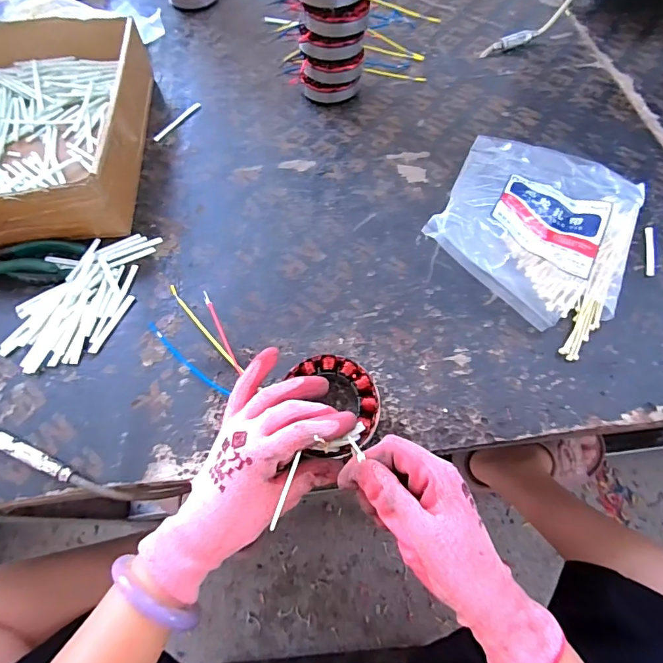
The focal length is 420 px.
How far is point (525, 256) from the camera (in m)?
0.427
